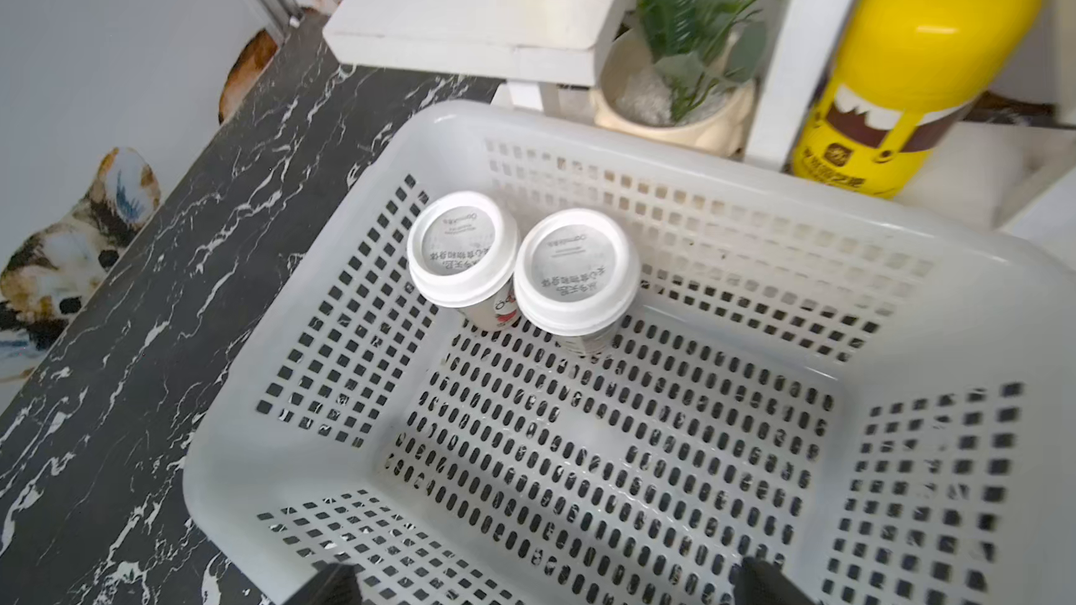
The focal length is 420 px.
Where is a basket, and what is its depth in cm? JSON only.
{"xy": [833, 408], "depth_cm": 25.4}
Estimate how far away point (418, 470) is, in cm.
29.1
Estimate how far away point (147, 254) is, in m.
0.436
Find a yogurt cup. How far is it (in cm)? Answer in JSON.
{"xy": [464, 237], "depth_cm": 26.3}
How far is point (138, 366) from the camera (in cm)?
38.4
